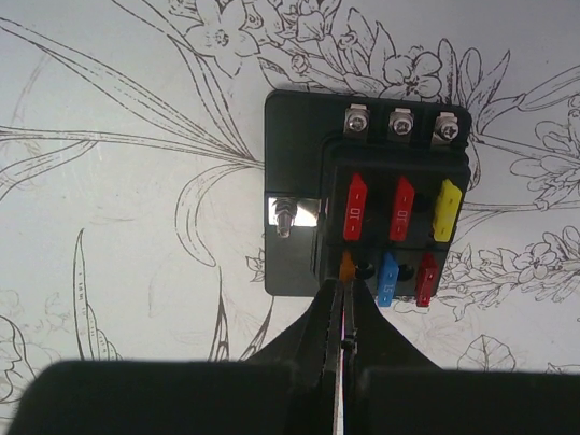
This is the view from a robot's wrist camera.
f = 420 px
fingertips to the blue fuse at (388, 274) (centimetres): 2.1
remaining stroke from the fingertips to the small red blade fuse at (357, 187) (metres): 0.013
